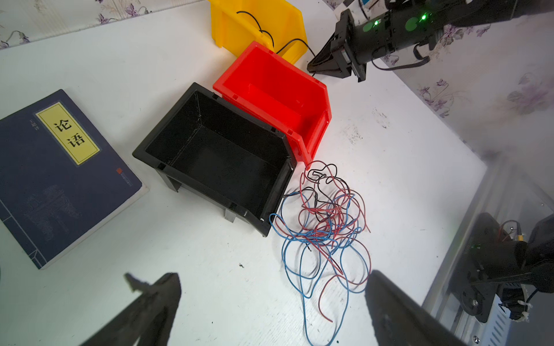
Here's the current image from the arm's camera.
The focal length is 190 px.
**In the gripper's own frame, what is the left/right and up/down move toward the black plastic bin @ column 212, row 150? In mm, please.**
It's 98mm left and 26mm down.

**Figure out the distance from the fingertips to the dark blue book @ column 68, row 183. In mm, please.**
That's about 299mm.

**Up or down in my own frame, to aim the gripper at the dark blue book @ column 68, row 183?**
Move the gripper down.

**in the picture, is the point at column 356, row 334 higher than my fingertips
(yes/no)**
No.

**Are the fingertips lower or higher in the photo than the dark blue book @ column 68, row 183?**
In the photo, the fingertips appear lower than the dark blue book @ column 68, row 183.

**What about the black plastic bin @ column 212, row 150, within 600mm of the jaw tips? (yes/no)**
yes

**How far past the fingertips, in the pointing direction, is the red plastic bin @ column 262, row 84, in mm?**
Roughly 331mm.

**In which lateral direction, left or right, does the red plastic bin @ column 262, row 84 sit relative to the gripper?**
Looks like left.

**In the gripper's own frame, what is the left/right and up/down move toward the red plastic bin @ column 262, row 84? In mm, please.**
Go 20mm left and 58mm up.

